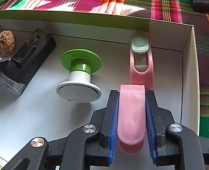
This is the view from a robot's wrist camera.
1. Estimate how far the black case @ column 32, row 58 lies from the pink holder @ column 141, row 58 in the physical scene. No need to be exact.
4 in.
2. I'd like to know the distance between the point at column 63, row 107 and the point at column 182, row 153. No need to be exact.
4 in.
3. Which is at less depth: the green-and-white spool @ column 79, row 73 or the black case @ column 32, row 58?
The green-and-white spool.
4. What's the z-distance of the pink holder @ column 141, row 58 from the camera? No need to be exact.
5 in.
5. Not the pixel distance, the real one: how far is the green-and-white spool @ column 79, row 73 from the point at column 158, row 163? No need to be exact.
3 in.
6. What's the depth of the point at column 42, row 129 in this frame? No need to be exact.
5 in.
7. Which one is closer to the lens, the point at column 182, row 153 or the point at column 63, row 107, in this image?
The point at column 182, row 153.
